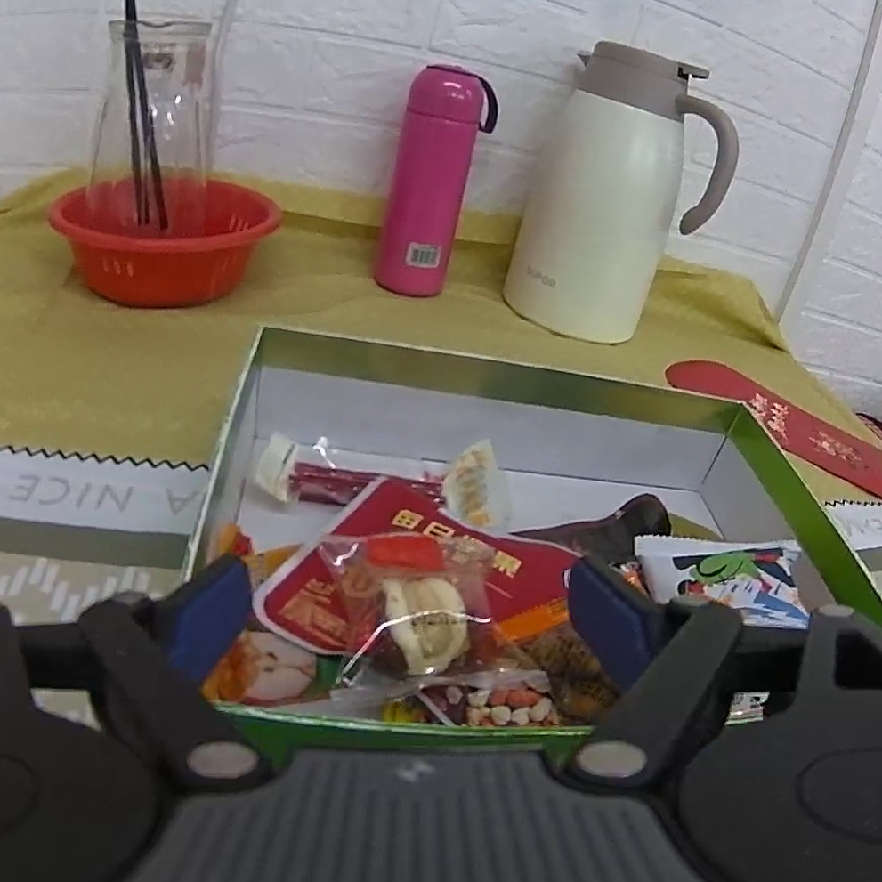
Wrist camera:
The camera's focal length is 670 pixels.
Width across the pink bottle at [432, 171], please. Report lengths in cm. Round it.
6 centimeters

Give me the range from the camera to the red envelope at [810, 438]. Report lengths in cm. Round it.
50 centimeters

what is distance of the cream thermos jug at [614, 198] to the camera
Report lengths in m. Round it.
0.51 meters

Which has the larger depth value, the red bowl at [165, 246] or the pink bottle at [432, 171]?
the pink bottle

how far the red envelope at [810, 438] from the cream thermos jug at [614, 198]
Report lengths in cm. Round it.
27 centimeters

